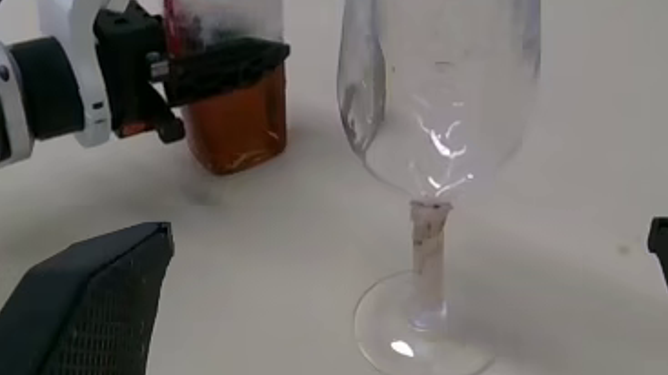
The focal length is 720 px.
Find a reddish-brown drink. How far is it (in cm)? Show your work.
Location: (244, 121)
Edge pixels: (192, 148), (284, 108)
Apparent size = sqrt((284 - 192)^2 + (148 - 108)^2) = 100 px
Physical size ≈ 5.8 cm
Depth = focal length * physical size / apparent size = 720 * 5.8 / 100 = 41.8 cm
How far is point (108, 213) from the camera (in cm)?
41.5
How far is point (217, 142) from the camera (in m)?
0.41
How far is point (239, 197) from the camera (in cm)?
42.2
